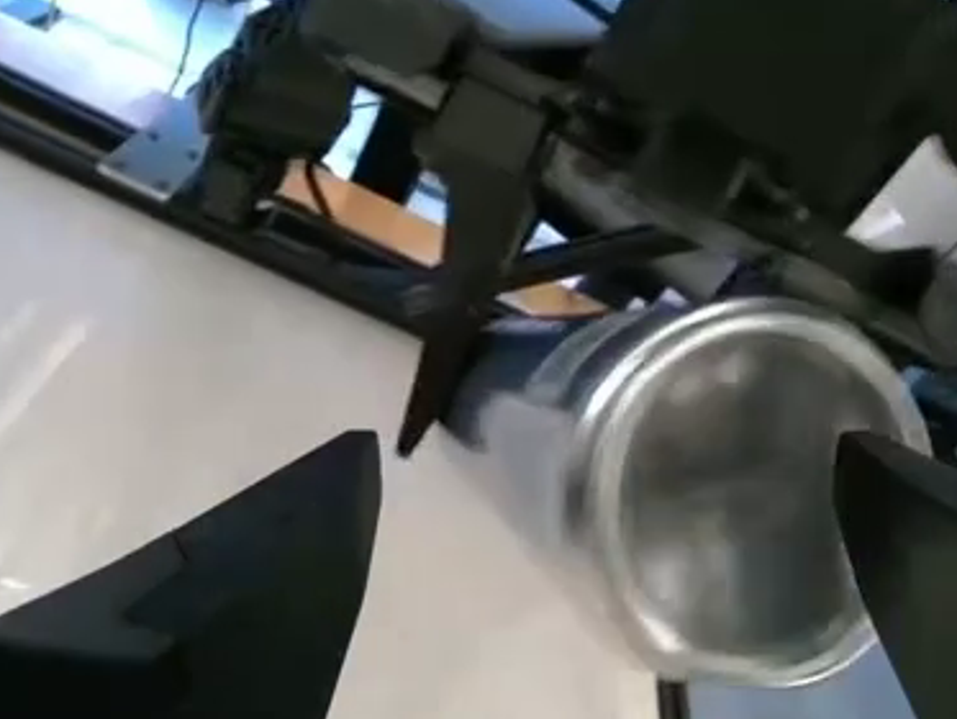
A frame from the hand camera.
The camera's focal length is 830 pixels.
In the gripper's forward direction, the gap from the tips to the silver can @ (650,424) measures 0.6 inches.
The left/right displacement of the silver can relative to the tool tip is 0.3 inches right.
